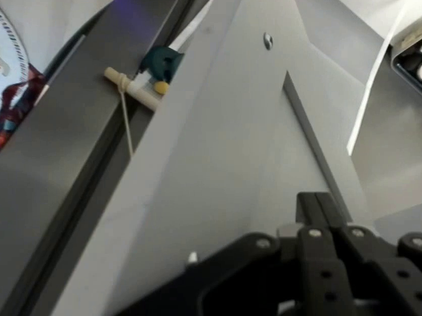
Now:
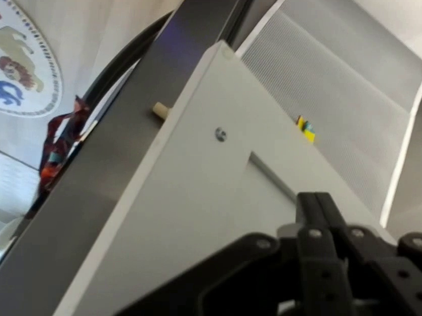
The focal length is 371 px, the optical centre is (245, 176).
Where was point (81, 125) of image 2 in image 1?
[36, 93]
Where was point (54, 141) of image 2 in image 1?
[9, 110]
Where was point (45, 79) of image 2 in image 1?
[11, 62]
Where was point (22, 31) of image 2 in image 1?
out of view
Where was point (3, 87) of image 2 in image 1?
out of view
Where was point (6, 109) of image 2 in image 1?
out of view
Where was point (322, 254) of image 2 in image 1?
on the gripper
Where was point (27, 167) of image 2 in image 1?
out of view
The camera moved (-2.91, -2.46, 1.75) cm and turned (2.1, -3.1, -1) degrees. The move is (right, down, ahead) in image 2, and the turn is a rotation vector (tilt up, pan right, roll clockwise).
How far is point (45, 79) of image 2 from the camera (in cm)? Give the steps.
Match in image 1: (11, 62)
Lens distortion: small
Corrected for the turn = (11, 62) rotated by (-2.1, 3.1, 1) degrees = (42, 76)
Shift in x = 42 − 45 = -3 px, too small to triangulate
Depth ≈ 262.9 cm
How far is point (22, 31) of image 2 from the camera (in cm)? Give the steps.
Match in image 1: out of view, so can't triangulate
Depth ≈ 230.6 cm
